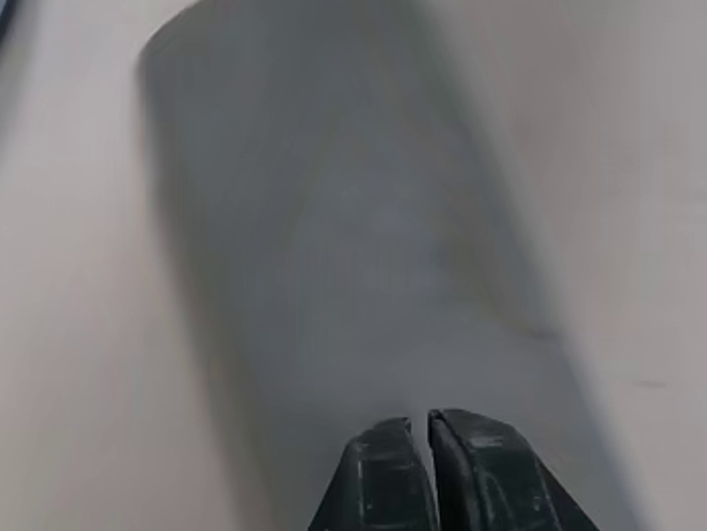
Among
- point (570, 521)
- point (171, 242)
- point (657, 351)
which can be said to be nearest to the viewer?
point (570, 521)

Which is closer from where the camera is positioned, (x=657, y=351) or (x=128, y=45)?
(x=657, y=351)

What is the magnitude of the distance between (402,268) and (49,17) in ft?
0.356

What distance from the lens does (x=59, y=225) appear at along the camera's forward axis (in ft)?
0.582

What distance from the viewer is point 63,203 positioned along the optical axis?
17.8 cm

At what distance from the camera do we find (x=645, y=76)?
0.152 metres

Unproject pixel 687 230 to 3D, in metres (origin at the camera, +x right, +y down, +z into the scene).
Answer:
(0.059, -0.006, 0.143)

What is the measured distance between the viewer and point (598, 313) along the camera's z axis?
14.2cm

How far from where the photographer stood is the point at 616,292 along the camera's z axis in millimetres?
142

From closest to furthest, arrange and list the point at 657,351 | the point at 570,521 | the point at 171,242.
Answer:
1. the point at 570,521
2. the point at 657,351
3. the point at 171,242

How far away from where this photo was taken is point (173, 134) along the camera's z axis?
17.4cm

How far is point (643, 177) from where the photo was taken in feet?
0.483

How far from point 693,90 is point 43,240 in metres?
0.136

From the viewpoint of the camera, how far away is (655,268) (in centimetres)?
14.3

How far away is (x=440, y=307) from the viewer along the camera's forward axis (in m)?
0.145

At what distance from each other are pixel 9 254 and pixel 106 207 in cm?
2.7

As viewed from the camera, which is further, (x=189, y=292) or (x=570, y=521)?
(x=189, y=292)

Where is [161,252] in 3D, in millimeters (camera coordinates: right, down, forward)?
(-40, -3, 168)

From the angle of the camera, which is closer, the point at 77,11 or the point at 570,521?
the point at 570,521

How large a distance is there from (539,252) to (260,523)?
0.237 ft

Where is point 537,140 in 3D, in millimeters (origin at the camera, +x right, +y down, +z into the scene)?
(34, -23, 152)

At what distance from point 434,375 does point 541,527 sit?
74 millimetres

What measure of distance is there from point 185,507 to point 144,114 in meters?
0.084
